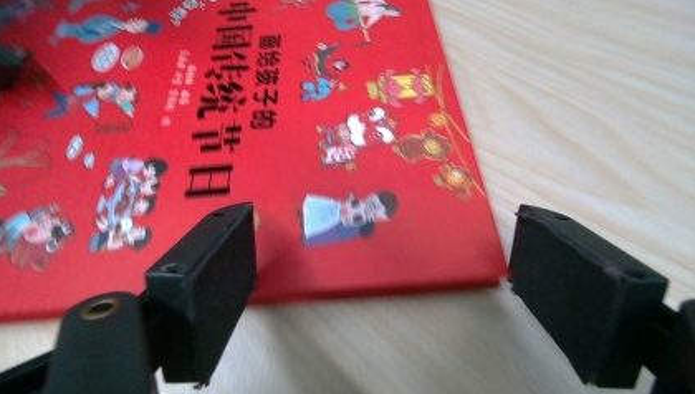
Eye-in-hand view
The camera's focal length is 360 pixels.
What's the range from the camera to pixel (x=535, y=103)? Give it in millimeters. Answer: 146 millimeters
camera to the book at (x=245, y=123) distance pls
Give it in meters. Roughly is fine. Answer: 0.12 meters
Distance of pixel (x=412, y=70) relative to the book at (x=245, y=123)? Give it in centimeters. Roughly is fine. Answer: 7 centimeters
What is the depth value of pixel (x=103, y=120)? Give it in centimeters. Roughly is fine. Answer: 13 centimeters
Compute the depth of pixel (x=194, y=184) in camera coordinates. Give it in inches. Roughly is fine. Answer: 4 inches
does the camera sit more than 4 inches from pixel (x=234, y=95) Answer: yes
